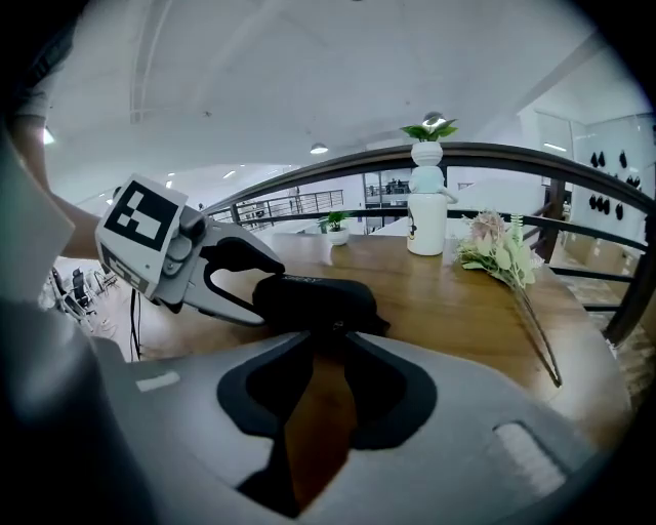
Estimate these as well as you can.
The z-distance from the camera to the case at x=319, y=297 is 15.5 cm.
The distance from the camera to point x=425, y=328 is 14.9 cm.
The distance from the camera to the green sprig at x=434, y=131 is 20.5 cm.
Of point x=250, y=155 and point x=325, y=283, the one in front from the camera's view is point x=325, y=283.
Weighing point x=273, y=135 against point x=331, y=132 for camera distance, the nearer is point x=273, y=135.
